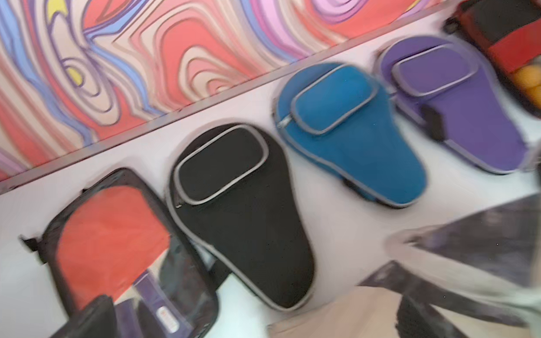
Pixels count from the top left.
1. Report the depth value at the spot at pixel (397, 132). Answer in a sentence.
The camera is separated from the spot at pixel (397, 132) by 48.2 cm.
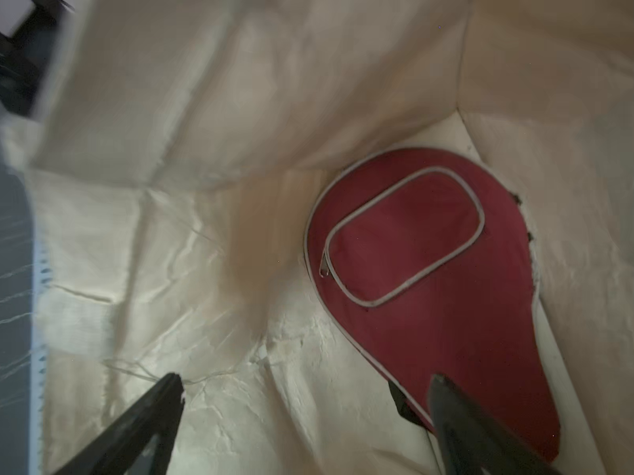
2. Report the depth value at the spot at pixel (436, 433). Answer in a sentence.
The camera is separated from the spot at pixel (436, 433) by 9.6 cm.
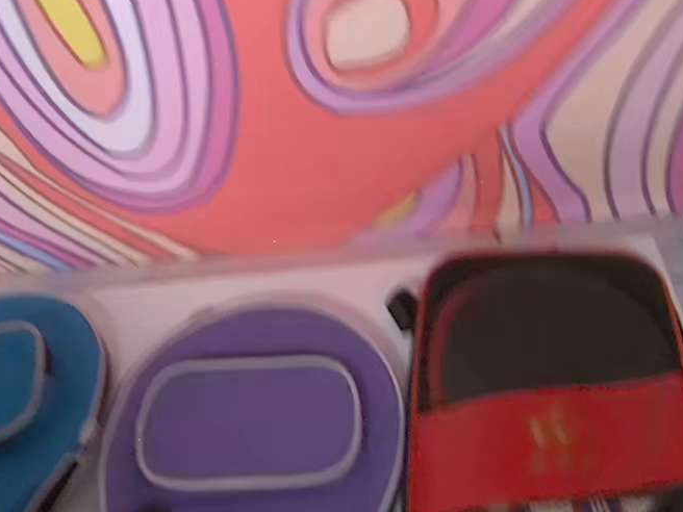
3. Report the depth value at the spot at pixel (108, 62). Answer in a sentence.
The camera is separated from the spot at pixel (108, 62) by 49.0 cm.
